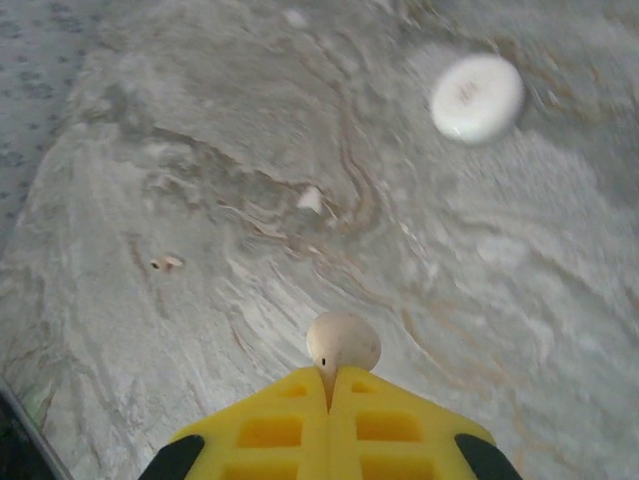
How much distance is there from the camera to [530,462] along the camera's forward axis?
0.178m

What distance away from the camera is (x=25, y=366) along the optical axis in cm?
46.8

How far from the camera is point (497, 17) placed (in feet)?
0.796

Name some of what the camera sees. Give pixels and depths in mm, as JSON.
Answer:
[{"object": "disc", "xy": [476, 98], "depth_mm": 215}]

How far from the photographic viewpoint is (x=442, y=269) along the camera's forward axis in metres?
0.223

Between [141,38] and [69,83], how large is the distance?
21.3 cm

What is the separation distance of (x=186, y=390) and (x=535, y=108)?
30.2 cm

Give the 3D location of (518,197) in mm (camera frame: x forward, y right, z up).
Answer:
(209, 104, 22)

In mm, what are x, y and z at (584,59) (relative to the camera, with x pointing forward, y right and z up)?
(208, 139, 95)

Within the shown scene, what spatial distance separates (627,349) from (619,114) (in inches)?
4.36

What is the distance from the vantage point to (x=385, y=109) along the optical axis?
0.272 m

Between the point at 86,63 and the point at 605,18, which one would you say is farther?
the point at 86,63

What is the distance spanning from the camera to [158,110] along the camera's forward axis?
446 mm

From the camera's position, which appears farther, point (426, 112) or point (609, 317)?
point (426, 112)

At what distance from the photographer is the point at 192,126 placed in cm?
39.9

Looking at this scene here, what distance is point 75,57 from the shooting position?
64.3 cm

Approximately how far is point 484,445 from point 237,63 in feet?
1.292

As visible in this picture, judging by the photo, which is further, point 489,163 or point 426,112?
point 426,112
